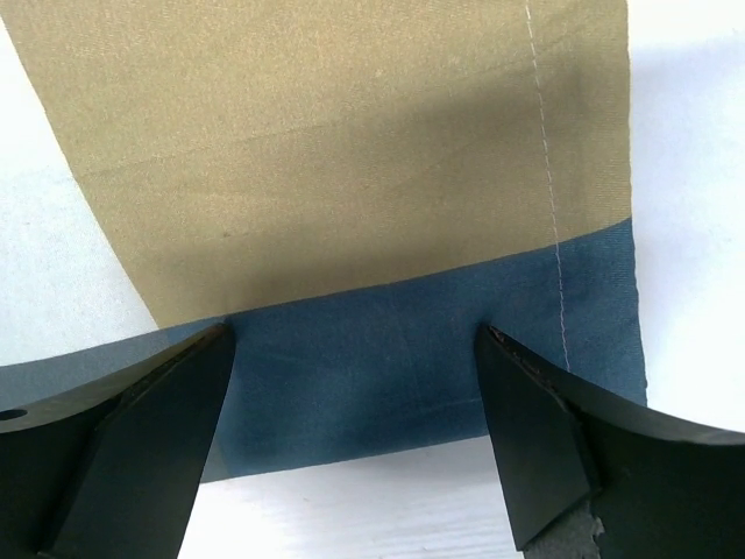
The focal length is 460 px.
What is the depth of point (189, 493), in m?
0.12
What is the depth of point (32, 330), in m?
0.15
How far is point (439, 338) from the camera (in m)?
0.15
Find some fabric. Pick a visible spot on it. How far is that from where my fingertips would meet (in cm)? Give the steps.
Where the fingertips would meet: at (353, 337), depth ≈ 14.9 cm
Fabric: at (357, 181), depth ≈ 12.9 cm
Ahead = object depth − fingertip depth = 12.9 − 14.9 = -2.0 cm
Right of the fingertips ≈ 0.2 cm
Down from the fingertips ≈ -4.6 cm
Distance = √(ahead² + right² + down²) = √((-2.0)² + 0.2² + (-4.6)²) = 5.0 cm
